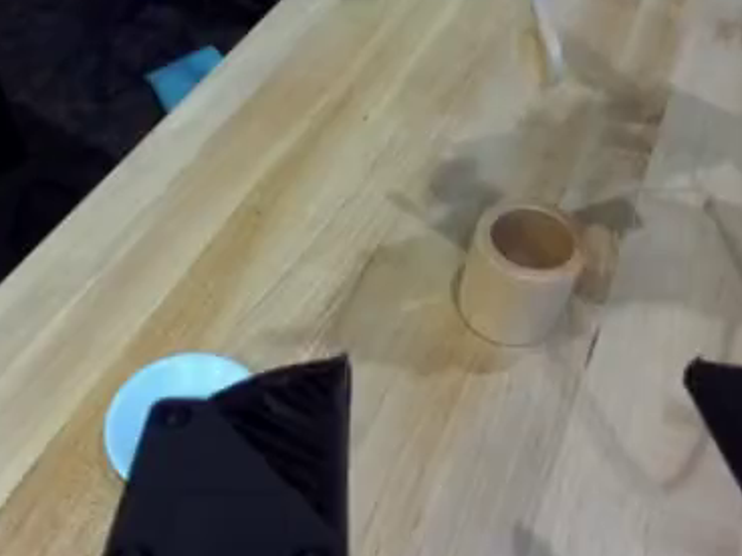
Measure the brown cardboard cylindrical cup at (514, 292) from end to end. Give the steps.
True span ≈ 7.7 cm
Edges: (499, 343), (541, 206)
Span in pixels = √((541 − 499)² + (343 − 206)²) = 143 px
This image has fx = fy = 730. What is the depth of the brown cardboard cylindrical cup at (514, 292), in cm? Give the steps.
Depth = focal length × true span / span in pixels = 730 × 7.7 / 143 = 39.3 cm
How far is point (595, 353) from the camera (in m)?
0.411
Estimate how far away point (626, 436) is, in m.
0.380
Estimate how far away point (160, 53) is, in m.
1.886
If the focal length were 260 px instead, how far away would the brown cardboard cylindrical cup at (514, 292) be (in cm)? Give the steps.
Depth = focal length × true span / span in pixels = 260 × 7.7 / 143 = 14.0 cm
